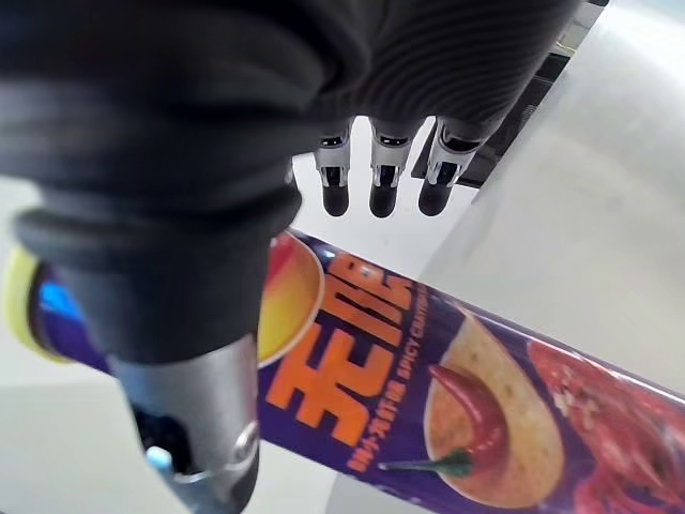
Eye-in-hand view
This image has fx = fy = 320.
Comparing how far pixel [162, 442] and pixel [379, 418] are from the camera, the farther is pixel [379, 418].
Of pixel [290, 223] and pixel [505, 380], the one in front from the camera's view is pixel [290, 223].
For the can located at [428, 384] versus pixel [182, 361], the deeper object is the can located at [428, 384].
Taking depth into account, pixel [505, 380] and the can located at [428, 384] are 25 millimetres apart.
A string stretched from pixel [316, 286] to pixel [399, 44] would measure 65 millimetres.
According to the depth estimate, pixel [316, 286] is 102 millimetres from the camera.
